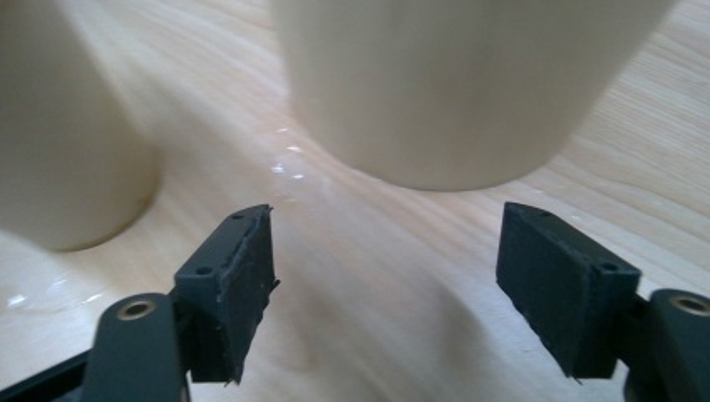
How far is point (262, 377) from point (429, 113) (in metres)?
0.093

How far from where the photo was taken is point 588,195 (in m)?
0.138

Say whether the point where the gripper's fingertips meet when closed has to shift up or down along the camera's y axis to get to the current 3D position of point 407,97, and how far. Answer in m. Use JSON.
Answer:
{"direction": "up", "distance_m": 0.037}

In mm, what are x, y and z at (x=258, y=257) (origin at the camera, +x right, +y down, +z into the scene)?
(-22, 13, 83)

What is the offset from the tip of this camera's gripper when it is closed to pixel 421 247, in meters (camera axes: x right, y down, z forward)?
(0.015, 0.010, 0.016)

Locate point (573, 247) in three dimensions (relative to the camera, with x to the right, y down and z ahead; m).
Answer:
(0.043, 0.009, 0.071)

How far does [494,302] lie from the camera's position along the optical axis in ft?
0.384

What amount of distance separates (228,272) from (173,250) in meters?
0.076

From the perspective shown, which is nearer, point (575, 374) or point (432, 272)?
point (575, 374)

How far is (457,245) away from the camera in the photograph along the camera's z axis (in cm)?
12.8

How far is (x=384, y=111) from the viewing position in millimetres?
114

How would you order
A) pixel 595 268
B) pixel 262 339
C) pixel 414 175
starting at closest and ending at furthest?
pixel 595 268 < pixel 262 339 < pixel 414 175

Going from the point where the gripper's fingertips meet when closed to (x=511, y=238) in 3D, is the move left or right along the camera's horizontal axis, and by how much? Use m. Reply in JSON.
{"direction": "right", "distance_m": 0.030}

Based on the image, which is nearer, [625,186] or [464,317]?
[464,317]

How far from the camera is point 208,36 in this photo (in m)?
0.197

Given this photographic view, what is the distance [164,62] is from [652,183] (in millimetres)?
226

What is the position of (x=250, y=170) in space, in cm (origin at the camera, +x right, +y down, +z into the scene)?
(-4.2, -1.2, 14.8)

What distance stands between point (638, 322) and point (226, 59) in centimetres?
19.2

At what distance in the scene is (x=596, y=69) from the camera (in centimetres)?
10.5

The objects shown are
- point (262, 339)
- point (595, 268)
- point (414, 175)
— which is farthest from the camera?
point (414, 175)

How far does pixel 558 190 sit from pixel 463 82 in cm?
6.9

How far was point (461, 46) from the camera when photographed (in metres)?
0.090

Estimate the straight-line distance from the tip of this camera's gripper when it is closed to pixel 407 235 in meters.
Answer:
0.022

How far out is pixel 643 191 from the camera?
0.453ft

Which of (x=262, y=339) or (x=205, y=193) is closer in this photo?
(x=262, y=339)

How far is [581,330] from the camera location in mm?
67
